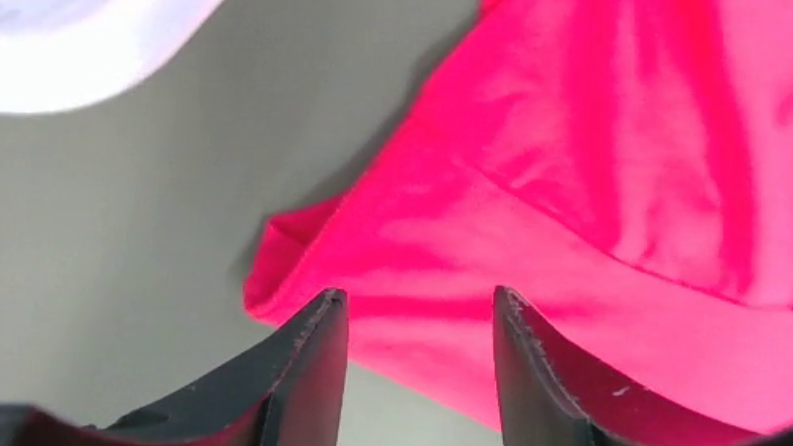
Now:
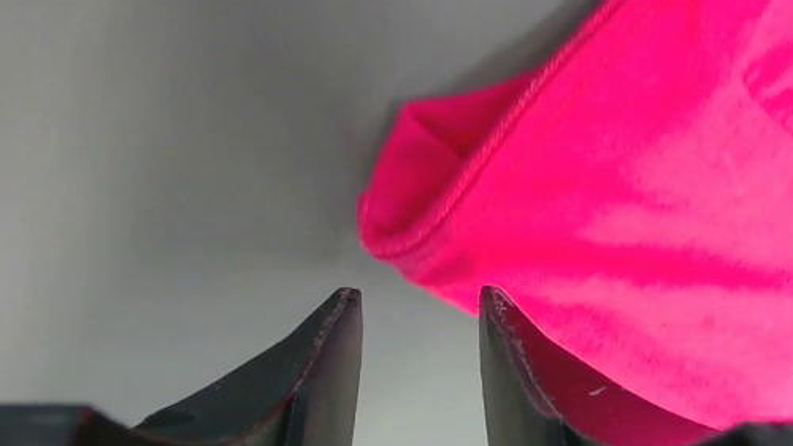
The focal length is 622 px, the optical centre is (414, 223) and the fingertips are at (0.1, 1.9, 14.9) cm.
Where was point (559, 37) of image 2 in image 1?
[360, 169]
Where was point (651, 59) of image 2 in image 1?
[424, 173]
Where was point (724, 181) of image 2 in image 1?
[500, 246]
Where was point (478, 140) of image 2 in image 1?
[315, 236]
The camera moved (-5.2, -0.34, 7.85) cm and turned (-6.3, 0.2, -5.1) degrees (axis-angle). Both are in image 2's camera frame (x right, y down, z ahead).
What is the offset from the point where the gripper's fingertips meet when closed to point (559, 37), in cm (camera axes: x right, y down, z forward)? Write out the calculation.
In image 1: (360, 169)
Lens distortion: small
Corrected for the turn = (360, 169) rotated by (6.3, -0.2, 5.1) degrees = (365, 94)
Parallax in x = 365 - 559 = -194 px
Pixels from centre = 365 - 414 = -49 px
Depth = (focal length · move right - pixels from centre · move ahead) / parallax = (622 · (-5.2) - (-49) · 7.85) / (-194) = (-3234.4 - (-384.65)) / (-194) = -2849.75 / (-194) = 14.7 cm
Right of the camera = (x - centre x) · depth / focal length = (559 - 414) · 14.7 / 622 = 3.4 cm
Down from the camera = (y - centre y) · depth / focal length = (37 - 223) · 14.7 / 622 = -4.4 cm
Offset = (right, down, depth) - fingertips = (3.4, -4.4, 14.7) - (0.1, 1.9, 14.9) = (3.3, -6.3, -0.2) cm
Between the fingers? no
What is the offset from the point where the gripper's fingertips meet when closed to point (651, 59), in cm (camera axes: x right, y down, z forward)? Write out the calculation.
In image 1: (424, 173)
Lens distortion: small
Corrected for the turn = (424, 173) rotated by (6.3, -0.2, 5.1) degrees = (430, 104)
Parallax in x = 430 - 651 = -221 px
Pixels from centre = 430 - 414 = 16 px
Depth = (focal length · move right - pixels from centre · move ahead) / parallax = (622 · (-5.2) - 16 · 7.85) / (-221) = (-3234.4 - 125.6) / (-221) = -3360 / (-221) = 15.2 cm
Right of the camera = (x - centre x) · depth / focal length = (651 - 414) · 15.2 / 622 = 5.8 cm
Down from the camera = (y - centre y) · depth / focal length = (59 - 223) · 15.2 / 622 = -4.0 cm
Offset = (right, down, depth) - fingertips = (5.8, -4.0, 15.2) - (0.1, 1.9, 14.9) = (5.7, -5.9, 0.3) cm
Between the fingers? no
